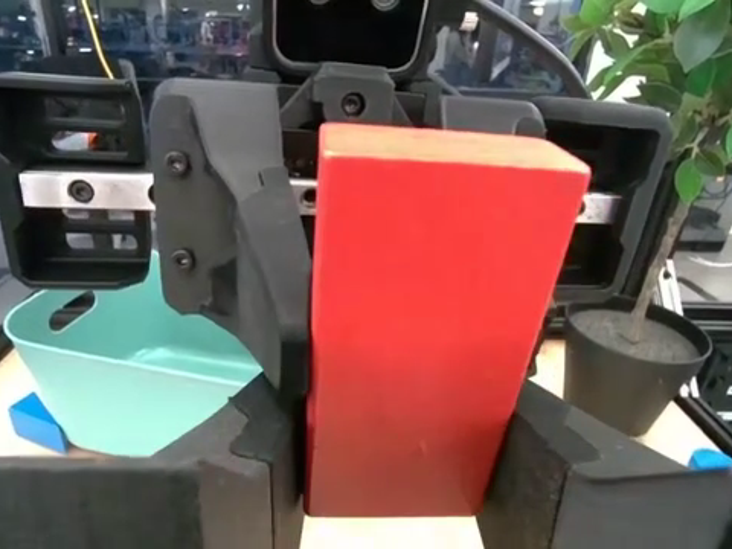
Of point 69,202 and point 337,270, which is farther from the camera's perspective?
point 69,202

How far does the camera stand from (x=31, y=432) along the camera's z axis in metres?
0.396

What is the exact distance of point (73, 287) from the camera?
0.462 feet

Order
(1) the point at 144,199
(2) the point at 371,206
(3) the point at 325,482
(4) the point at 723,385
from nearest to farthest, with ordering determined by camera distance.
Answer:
(2) the point at 371,206
(3) the point at 325,482
(1) the point at 144,199
(4) the point at 723,385

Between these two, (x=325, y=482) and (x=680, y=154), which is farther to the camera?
(x=680, y=154)

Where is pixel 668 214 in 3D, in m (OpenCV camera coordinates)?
(0.323, -0.064, 0.541)

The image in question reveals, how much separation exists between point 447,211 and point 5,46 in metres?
3.723

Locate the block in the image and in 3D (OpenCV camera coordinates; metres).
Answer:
(436, 307), at (0.009, 0.004, 0.066)

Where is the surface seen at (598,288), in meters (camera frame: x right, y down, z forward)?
(0.081, 0.005, 0.176)

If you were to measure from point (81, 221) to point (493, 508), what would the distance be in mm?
132

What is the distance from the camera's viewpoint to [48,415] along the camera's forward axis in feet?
1.294

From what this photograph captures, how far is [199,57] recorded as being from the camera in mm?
2985

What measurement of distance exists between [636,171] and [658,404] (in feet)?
1.172

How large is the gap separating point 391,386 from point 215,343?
46.8 cm

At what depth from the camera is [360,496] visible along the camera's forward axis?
0.084 meters

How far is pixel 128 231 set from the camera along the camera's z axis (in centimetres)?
14.7

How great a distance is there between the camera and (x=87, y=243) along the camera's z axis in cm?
14.6

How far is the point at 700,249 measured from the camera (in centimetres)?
316.4
